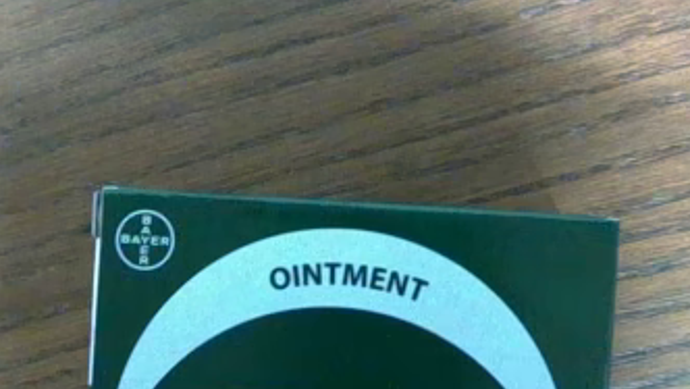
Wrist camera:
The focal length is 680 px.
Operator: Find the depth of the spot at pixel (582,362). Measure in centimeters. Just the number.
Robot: 7.9
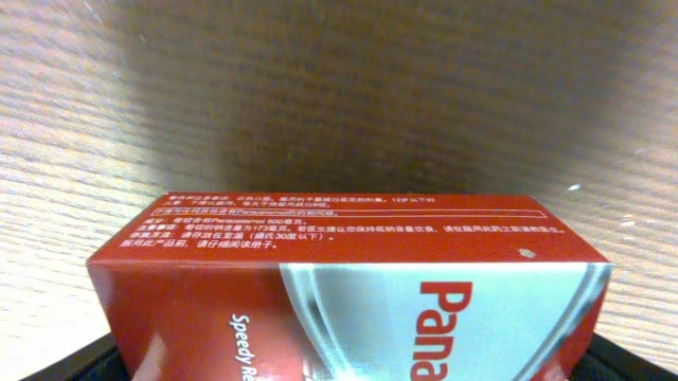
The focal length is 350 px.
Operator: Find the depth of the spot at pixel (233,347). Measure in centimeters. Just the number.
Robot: 6.3
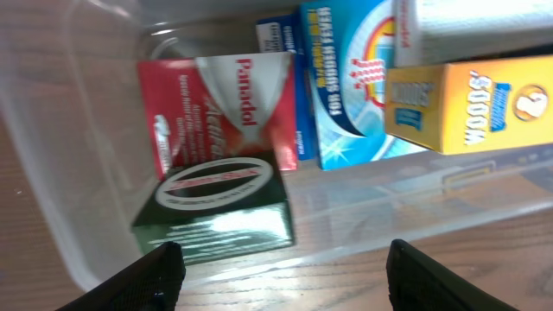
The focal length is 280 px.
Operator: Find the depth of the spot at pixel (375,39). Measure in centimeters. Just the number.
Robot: 17.1
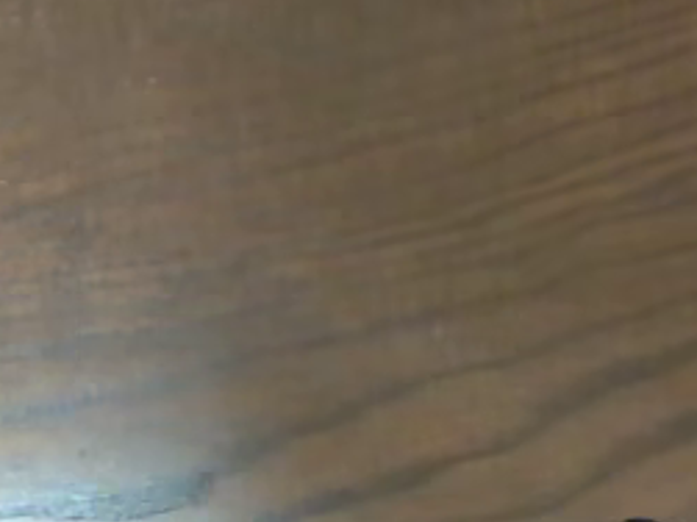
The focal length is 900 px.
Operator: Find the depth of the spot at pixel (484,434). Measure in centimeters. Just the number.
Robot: 27.2
